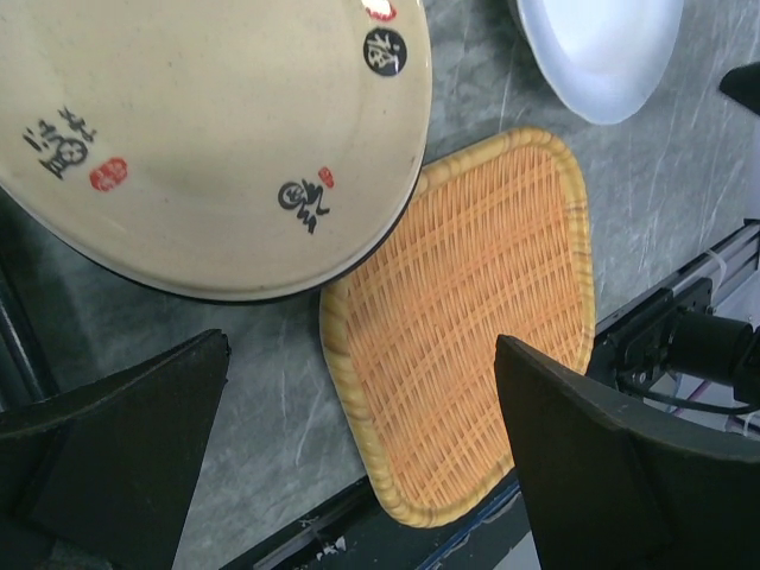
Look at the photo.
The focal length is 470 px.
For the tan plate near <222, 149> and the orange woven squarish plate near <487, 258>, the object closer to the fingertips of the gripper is the tan plate.
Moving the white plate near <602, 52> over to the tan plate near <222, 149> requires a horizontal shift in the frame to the left.
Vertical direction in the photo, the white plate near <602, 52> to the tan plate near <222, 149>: down.
